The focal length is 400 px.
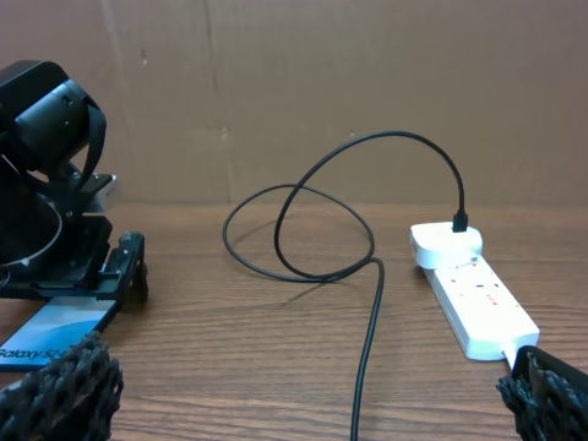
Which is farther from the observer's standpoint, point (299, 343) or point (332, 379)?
point (299, 343)

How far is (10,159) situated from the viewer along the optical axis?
294 mm

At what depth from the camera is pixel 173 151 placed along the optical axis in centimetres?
62.7

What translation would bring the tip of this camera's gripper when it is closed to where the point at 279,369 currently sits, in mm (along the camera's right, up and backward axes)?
(-17, -89, -236)

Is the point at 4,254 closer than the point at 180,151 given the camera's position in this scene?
Yes

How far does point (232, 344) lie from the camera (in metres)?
0.362

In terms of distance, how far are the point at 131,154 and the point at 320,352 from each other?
45.8cm

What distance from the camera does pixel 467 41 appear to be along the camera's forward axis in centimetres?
50.6

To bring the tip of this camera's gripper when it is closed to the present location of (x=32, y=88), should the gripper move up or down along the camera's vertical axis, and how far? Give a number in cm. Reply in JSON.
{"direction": "up", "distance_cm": 12.5}

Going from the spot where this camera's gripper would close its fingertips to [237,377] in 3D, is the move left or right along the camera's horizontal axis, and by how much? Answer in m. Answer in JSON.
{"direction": "left", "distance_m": 0.052}

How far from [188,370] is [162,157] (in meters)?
0.389

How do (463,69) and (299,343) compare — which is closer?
(299,343)

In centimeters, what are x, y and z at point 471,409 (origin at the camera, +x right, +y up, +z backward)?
(12.9, -13.8, -28.1)

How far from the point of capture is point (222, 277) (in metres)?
0.460

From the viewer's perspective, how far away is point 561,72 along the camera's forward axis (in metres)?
0.507

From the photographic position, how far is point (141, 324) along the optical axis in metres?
0.397

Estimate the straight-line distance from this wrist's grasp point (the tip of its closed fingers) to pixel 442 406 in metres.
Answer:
0.241

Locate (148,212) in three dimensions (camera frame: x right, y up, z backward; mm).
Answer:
(-227, 13, -641)

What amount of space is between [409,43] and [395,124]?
4.28 inches

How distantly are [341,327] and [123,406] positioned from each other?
0.189 meters

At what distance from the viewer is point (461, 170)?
1.918 feet

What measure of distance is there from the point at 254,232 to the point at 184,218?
0.123 metres

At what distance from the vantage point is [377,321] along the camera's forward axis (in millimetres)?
375

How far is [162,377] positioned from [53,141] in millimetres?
201

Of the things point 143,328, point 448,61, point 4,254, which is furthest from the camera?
point 448,61

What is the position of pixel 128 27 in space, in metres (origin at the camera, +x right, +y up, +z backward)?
(-0.226, 0.264, -0.554)

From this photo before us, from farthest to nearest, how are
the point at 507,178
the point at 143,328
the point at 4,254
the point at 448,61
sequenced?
1. the point at 507,178
2. the point at 448,61
3. the point at 143,328
4. the point at 4,254
